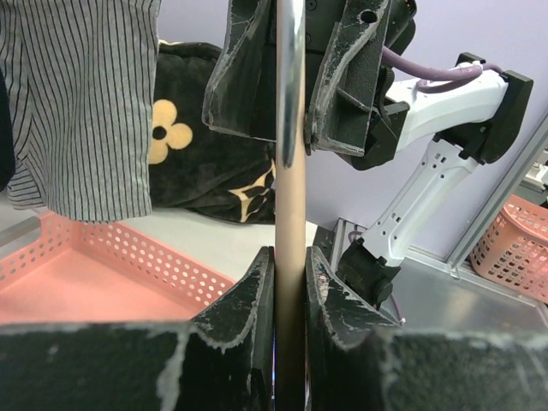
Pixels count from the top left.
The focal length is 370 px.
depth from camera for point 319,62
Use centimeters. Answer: 19.9 cm from the camera.
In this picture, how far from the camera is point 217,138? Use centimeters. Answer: Close to 68.2 cm.
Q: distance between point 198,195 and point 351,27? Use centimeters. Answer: About 58.3 cm.
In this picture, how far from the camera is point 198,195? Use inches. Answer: About 28.3 in.
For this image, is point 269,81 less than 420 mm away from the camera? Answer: yes
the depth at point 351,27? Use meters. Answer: Approximately 0.167 m.
